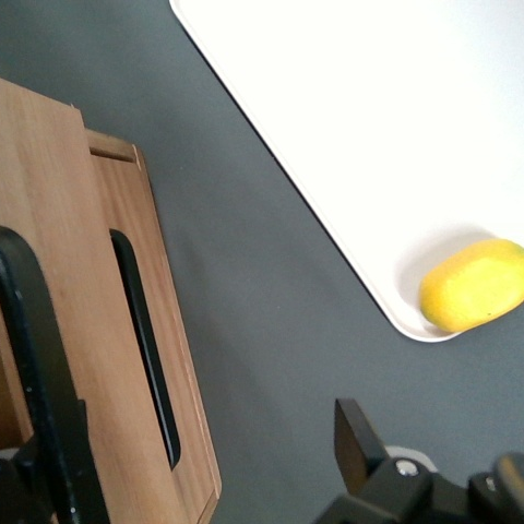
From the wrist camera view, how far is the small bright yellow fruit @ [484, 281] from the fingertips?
22.9 centimetres

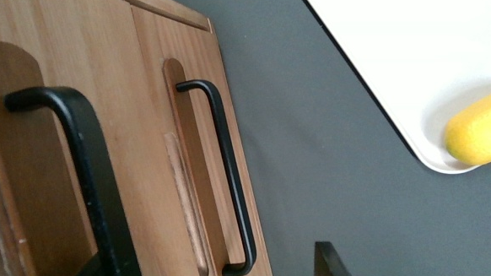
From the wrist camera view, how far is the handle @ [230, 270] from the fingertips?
13.7 centimetres

